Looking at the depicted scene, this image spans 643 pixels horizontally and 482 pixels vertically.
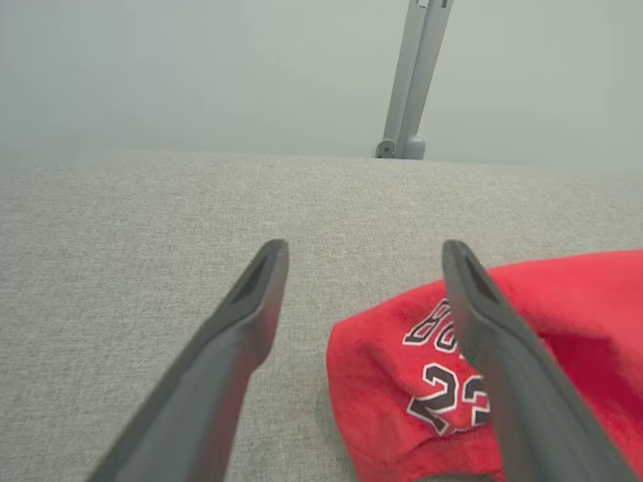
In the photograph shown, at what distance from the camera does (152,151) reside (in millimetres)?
365

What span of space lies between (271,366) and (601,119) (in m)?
0.865

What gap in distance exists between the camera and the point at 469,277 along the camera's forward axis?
89 mm

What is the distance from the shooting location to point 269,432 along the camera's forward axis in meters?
0.175

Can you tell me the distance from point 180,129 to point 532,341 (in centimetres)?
67.5

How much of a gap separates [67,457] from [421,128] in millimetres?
696

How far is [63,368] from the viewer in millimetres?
190

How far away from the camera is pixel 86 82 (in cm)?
58.7

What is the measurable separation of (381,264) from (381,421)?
0.121 metres

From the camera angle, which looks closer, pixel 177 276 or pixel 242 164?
pixel 177 276

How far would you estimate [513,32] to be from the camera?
2.002ft

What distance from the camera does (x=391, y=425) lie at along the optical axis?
0.485 feet

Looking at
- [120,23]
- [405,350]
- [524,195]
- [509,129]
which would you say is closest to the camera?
[405,350]

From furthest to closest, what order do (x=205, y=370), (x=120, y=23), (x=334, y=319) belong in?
1. (x=120, y=23)
2. (x=334, y=319)
3. (x=205, y=370)

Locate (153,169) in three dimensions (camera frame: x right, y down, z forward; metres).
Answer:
(-0.141, -0.061, 0.334)

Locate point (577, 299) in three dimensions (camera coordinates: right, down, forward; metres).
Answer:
(0.094, 0.022, 0.133)

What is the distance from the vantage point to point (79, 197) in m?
0.290

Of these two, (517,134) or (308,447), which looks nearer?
(308,447)

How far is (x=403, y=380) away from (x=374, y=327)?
0.074ft

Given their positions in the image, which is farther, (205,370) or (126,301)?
(126,301)

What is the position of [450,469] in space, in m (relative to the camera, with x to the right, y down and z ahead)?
(0.052, 0.092, 0.150)

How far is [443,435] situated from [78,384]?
0.165 meters

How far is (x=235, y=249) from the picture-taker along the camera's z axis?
0.846 feet
